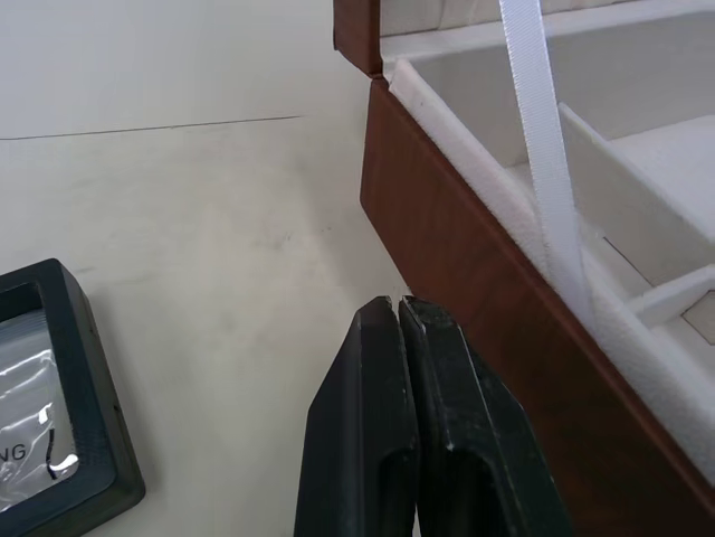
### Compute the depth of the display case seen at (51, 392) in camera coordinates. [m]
0.118 m.

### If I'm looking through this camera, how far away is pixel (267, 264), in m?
0.150 m.

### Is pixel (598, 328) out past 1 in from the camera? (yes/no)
Yes.

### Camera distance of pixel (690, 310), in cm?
14.3 cm.

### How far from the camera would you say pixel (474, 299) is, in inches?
4.4 in.

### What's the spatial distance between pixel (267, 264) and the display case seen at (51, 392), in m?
0.070 m.

